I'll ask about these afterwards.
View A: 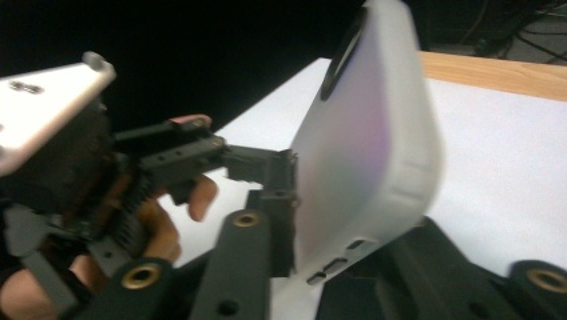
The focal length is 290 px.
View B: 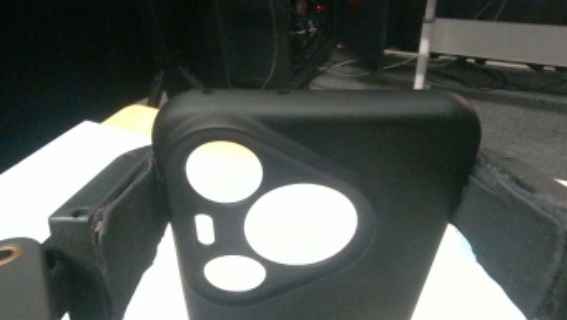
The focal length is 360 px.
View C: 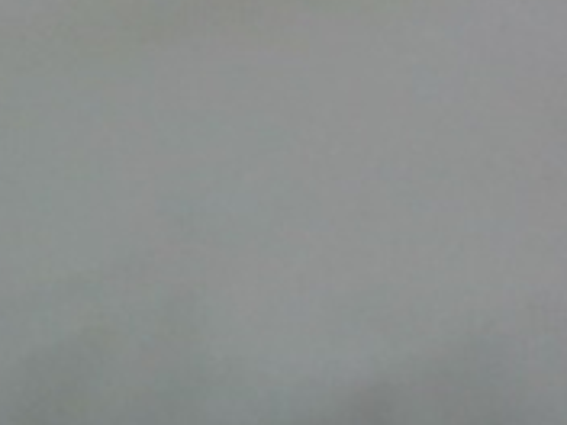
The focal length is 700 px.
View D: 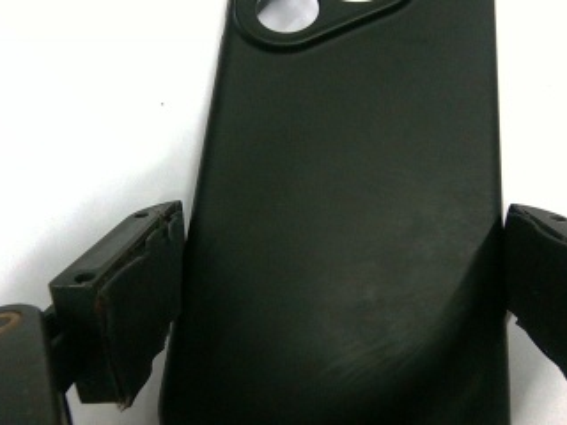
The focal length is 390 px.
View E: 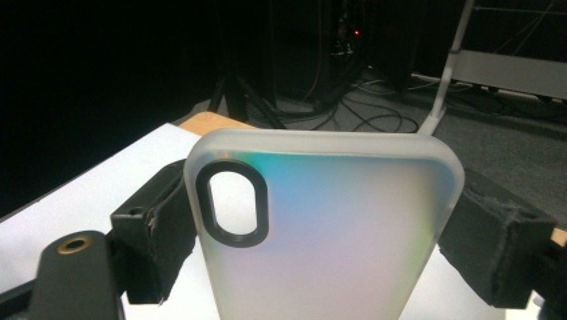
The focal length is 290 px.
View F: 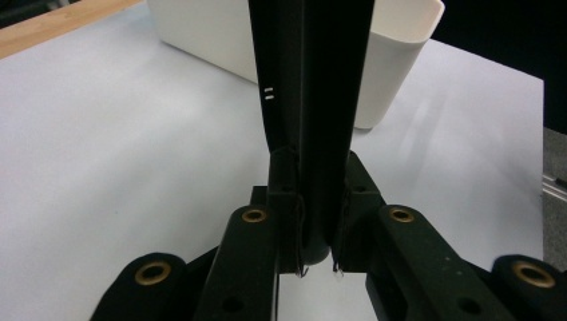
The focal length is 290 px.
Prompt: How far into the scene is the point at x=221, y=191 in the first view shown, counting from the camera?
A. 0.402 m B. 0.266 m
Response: A

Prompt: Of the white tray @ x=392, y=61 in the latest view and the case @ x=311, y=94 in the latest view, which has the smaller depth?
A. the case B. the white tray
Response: A

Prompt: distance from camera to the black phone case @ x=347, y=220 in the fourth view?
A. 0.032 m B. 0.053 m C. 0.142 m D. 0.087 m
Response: D

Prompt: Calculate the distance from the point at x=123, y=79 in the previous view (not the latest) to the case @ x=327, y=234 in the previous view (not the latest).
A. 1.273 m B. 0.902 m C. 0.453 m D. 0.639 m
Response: A

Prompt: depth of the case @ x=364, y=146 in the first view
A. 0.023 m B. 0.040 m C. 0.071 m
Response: C

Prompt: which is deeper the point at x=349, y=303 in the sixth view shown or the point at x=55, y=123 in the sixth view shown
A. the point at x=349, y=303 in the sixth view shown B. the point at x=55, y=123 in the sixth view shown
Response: B

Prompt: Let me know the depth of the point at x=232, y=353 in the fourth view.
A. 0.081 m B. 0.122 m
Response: A

